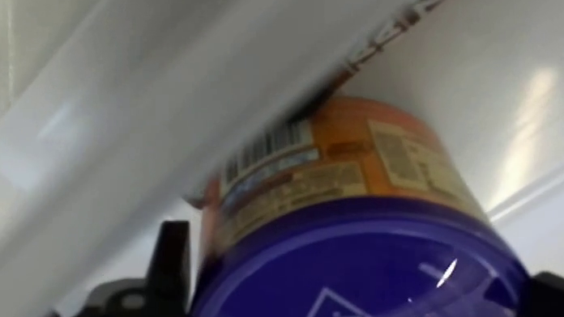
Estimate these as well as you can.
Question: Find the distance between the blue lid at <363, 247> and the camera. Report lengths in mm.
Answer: 144 millimeters.

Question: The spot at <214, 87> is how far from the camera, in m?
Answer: 0.195 meters.

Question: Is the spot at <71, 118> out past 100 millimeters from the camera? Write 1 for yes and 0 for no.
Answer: 1

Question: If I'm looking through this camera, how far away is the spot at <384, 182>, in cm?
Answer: 15.2 centimeters.

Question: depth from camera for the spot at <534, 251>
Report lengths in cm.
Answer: 15.2 centimeters.

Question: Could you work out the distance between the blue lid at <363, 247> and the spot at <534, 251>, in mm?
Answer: 43 millimeters.

